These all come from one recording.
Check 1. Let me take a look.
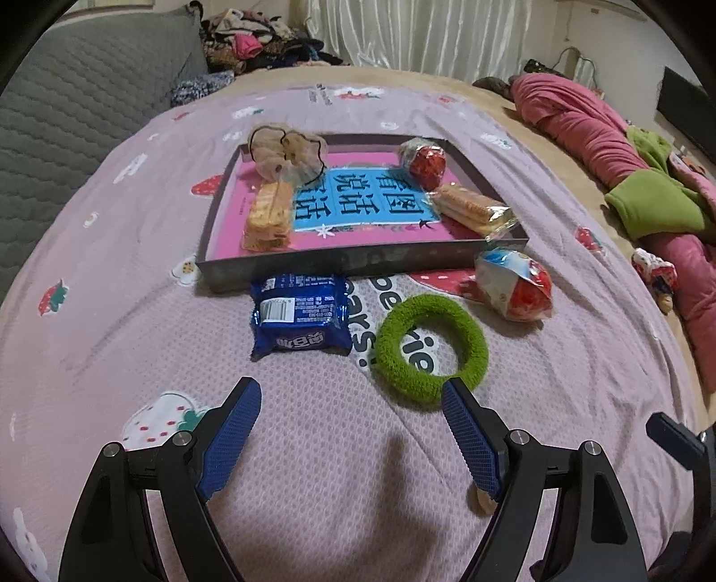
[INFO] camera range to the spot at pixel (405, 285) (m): 0.223
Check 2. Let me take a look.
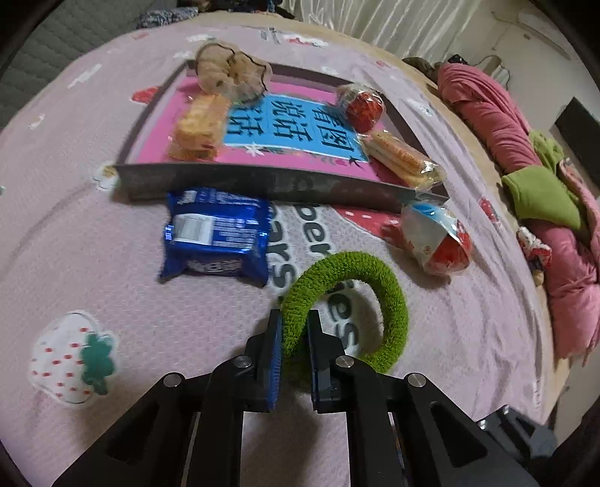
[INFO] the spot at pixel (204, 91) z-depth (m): 0.191
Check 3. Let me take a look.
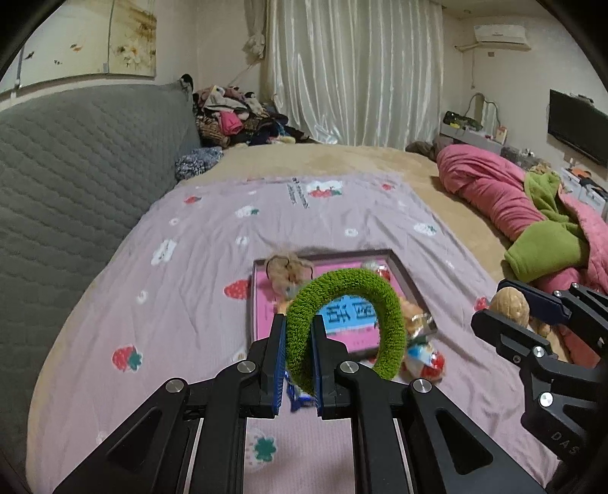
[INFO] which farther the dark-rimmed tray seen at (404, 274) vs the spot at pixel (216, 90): spot at pixel (216, 90)
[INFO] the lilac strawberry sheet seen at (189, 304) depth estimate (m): 0.408
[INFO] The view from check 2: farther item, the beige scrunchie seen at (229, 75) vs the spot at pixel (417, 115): spot at pixel (417, 115)
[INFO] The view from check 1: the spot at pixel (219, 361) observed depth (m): 0.173
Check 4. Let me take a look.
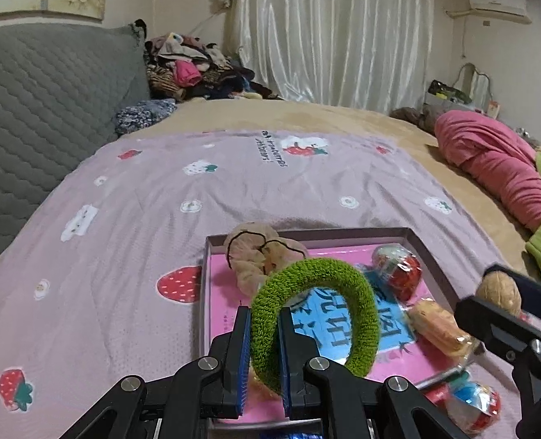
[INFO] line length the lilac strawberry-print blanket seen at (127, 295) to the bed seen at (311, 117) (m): 1.006
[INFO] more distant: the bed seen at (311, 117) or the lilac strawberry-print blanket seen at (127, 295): bed
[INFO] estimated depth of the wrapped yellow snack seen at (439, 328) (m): 0.207
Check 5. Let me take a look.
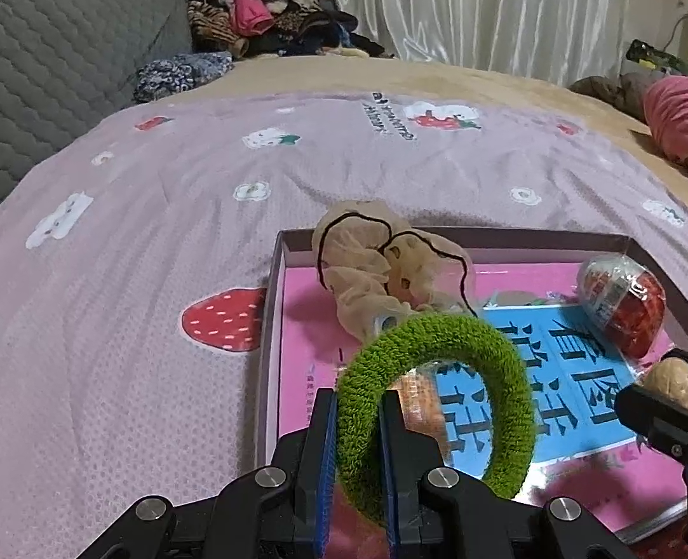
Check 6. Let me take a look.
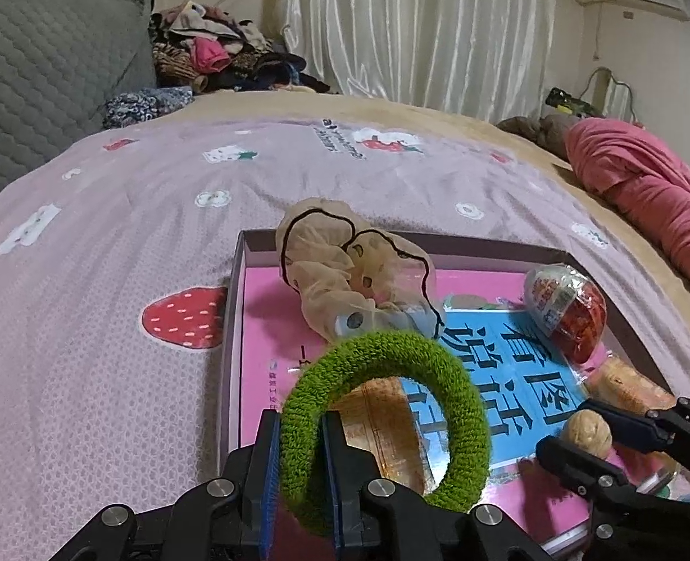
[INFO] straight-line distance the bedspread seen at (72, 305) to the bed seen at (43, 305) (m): 0.028
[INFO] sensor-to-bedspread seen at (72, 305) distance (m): 0.181
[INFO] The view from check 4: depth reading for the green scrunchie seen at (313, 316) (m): 0.257
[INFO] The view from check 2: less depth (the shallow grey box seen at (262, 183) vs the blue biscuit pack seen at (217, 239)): blue biscuit pack
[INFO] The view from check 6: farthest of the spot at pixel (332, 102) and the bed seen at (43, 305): spot at pixel (332, 102)
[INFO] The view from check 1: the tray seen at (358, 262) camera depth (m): 0.215
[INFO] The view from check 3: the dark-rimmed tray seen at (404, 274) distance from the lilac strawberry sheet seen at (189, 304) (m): 0.430
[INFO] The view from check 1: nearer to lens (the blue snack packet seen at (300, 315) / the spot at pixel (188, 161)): blue snack packet seen at (300, 315)
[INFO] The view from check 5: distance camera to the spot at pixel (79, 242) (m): 0.291
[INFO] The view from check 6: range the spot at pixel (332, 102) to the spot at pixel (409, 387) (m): 1.108
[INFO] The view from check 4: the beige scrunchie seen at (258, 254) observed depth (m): 0.272
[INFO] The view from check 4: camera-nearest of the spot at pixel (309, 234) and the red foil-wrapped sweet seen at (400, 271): red foil-wrapped sweet seen at (400, 271)
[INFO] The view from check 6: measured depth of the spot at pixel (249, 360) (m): 0.177
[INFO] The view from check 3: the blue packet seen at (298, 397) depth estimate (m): 0.271
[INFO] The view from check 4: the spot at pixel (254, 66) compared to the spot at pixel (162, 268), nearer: spot at pixel (162, 268)
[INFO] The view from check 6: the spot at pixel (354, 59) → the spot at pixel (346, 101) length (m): 1.157
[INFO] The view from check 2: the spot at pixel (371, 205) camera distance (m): 0.193
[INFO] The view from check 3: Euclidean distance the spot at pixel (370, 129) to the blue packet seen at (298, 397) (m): 2.757
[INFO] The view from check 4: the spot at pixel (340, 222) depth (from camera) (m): 0.385
